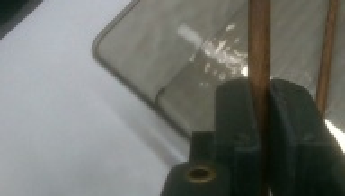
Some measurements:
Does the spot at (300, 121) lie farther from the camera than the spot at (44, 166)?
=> Nope.
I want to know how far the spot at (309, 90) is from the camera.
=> About 23.8 centimetres.
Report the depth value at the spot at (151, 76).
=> About 26.2 centimetres.
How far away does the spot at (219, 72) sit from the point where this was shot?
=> About 26.6 centimetres.
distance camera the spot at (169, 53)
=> About 26.1 centimetres.
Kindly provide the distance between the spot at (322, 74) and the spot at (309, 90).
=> About 1.3 centimetres.
